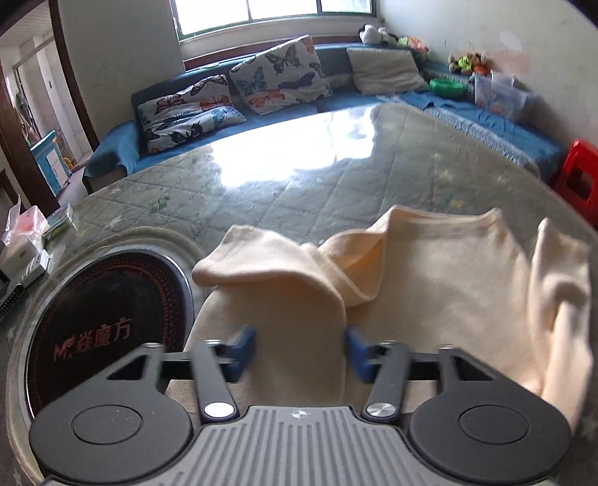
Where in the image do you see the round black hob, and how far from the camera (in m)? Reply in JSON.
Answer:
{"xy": [108, 322], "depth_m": 0.222}

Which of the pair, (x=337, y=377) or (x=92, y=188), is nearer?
(x=337, y=377)

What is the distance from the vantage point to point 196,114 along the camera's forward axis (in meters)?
1.429

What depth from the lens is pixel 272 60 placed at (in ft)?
4.903

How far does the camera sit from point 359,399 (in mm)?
158

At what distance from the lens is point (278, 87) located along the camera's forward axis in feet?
5.215

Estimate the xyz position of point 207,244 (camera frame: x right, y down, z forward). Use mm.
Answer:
(-100, -19, 274)

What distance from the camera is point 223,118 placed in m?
1.424

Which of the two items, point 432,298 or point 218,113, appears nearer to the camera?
point 432,298

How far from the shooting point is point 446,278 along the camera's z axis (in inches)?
7.95

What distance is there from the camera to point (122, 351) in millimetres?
200

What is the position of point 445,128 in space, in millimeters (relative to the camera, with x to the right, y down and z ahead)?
(267, -254, 432)

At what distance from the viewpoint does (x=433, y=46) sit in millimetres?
1786

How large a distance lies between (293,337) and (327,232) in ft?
0.409

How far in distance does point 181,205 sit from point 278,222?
5.67 inches

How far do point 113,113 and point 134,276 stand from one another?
2007 mm

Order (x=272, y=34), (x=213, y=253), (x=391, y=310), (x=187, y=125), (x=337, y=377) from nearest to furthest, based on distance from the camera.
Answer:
(x=337, y=377), (x=391, y=310), (x=213, y=253), (x=187, y=125), (x=272, y=34)

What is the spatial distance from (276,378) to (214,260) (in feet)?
0.354

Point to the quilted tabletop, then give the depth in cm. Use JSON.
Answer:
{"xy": [299, 180], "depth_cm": 33.6}

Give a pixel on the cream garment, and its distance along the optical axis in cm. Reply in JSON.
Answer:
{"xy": [430, 292], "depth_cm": 19.6}
